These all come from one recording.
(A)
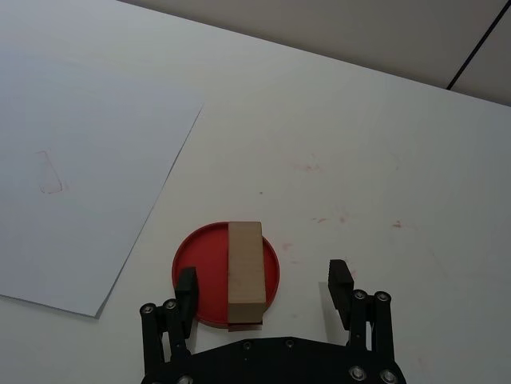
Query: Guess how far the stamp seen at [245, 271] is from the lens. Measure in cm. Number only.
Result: 16.7
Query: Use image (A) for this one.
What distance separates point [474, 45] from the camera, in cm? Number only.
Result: 32.5
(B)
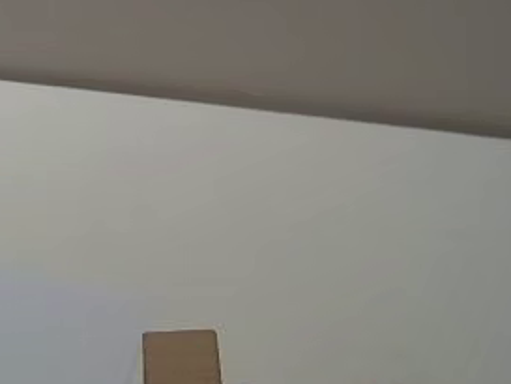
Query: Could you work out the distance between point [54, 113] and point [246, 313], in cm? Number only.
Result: 17.5
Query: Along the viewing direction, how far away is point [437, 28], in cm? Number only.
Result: 38.9
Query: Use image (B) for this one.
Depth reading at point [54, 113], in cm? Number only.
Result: 40.5
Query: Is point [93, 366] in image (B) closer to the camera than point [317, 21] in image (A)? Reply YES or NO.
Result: YES
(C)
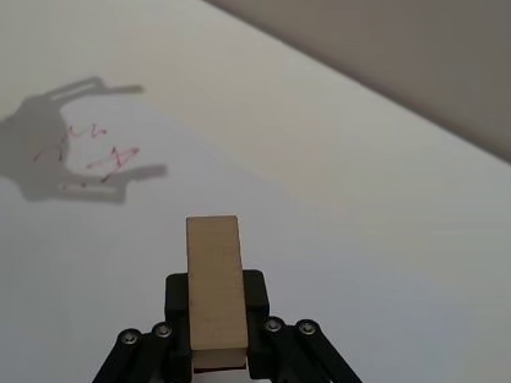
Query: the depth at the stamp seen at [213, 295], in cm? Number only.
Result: 15.6
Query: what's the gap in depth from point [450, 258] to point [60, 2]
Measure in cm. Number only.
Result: 11.7
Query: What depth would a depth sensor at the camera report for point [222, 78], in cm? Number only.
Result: 36.2
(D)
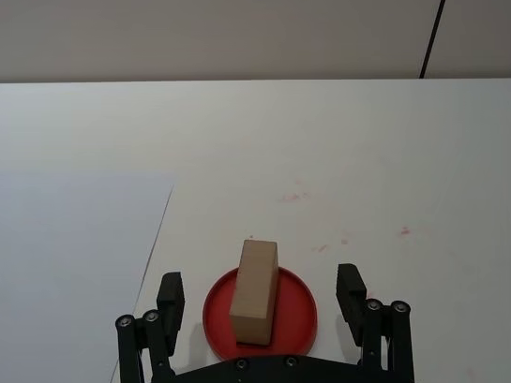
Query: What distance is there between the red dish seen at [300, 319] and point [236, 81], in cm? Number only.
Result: 28.5
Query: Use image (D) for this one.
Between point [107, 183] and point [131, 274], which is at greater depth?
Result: point [107, 183]
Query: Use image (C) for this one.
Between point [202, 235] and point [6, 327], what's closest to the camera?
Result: point [202, 235]
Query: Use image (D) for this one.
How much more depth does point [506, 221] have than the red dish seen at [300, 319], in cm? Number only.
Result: 5.3
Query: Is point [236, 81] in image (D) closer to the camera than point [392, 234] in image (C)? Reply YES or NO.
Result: NO
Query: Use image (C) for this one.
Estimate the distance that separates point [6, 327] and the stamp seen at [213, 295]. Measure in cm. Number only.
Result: 12.1
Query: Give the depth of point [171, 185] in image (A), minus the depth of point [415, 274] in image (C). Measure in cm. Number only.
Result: -4.6
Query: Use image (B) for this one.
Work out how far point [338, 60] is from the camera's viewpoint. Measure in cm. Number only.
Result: 40.7
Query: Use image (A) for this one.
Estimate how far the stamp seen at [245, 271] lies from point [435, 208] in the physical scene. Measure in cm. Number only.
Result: 17.6
